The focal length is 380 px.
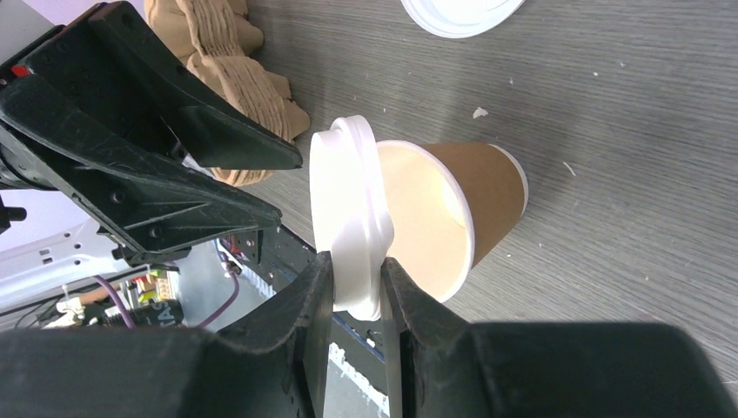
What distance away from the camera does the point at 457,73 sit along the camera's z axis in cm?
24.6

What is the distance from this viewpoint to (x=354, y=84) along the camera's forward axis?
31.5 centimetres

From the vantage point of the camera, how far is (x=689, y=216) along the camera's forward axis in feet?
0.59

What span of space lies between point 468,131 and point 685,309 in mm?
153

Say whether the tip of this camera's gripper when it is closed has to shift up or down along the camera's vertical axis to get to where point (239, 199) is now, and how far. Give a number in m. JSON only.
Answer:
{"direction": "up", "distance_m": 0.025}

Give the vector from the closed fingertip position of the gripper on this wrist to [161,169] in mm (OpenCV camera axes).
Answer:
(-93, -39, 28)

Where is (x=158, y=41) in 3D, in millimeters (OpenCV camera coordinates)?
(-111, -93, 201)

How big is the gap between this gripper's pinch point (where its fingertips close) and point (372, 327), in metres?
0.25

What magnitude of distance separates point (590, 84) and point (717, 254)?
0.333 ft

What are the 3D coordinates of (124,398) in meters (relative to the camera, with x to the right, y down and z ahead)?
(-0.019, 0.015, 0.030)

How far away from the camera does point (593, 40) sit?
18.9 cm

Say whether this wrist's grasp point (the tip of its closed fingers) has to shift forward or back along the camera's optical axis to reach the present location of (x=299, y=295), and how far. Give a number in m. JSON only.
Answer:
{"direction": "back", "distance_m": 0.052}

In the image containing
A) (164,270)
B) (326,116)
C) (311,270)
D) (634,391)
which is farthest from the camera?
(164,270)

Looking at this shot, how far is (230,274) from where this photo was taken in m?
0.60

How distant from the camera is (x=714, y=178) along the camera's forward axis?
17.0 cm

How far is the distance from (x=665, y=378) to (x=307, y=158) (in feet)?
1.22

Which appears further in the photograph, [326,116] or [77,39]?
[326,116]

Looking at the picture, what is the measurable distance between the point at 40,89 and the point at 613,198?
27.3 cm

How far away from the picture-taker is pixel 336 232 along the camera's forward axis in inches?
5.01

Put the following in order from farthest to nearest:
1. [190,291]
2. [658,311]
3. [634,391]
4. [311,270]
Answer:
1. [190,291]
2. [658,311]
3. [311,270]
4. [634,391]

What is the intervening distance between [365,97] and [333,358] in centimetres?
30.1

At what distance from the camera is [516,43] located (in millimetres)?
216

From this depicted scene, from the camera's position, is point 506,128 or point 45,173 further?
point 506,128

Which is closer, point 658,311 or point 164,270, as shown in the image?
point 658,311

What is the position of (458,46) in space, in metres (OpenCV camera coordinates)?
(0.060, -0.108, 0.241)

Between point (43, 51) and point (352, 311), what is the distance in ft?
0.58

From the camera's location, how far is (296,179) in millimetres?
413
